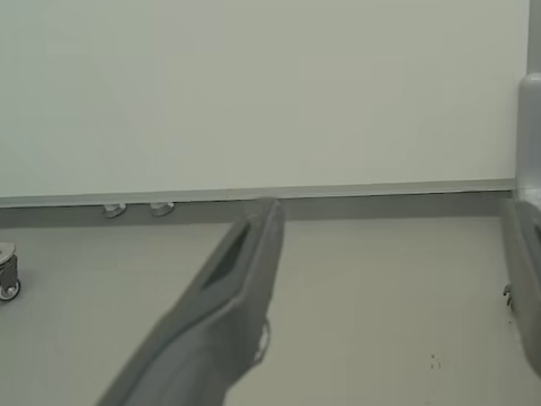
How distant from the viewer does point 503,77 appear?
641mm

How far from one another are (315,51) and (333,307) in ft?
1.076

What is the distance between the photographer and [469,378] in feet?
1.939

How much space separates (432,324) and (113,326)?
424 millimetres

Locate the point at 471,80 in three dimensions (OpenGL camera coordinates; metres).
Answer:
(0.250, 0.152, -0.654)

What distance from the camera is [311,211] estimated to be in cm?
89.4

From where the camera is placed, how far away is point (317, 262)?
2.606 ft

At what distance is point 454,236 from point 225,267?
723 mm

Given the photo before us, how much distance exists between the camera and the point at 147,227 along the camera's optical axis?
3.145 feet

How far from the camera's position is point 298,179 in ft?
2.665

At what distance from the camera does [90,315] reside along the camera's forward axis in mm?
820

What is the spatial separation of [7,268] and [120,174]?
200 millimetres

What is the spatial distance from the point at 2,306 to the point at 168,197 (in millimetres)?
277

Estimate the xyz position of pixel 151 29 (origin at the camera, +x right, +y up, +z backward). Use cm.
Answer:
(-14.8, 21.9, -72.3)

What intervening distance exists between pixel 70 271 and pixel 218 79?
1.276 ft

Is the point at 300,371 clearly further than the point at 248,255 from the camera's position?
Yes

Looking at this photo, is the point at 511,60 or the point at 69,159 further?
the point at 69,159

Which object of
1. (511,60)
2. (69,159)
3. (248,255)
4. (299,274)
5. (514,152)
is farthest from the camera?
(69,159)

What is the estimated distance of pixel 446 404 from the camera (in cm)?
57.5

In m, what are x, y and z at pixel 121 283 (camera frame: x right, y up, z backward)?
(-0.212, -0.116, -0.860)

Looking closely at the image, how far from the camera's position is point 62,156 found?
88.8cm

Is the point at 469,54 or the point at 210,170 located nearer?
the point at 469,54

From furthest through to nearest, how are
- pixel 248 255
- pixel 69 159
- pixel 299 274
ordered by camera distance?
pixel 69 159 → pixel 299 274 → pixel 248 255
